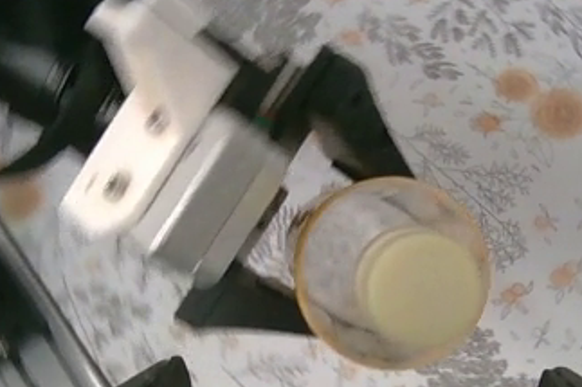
<question>A point further along the ray from the amber bottle at pixel column 330, row 263 past the pale yellow cap at pixel column 420, row 281 lies on which side of the pale yellow cap at pixel column 420, row 281, left or right?</question>
<answer>right</answer>
<question>Should a rope on the pale yellow cap at pixel column 420, row 281 be pulled leftwards to centre it in the frame?</question>
<answer>yes</answer>
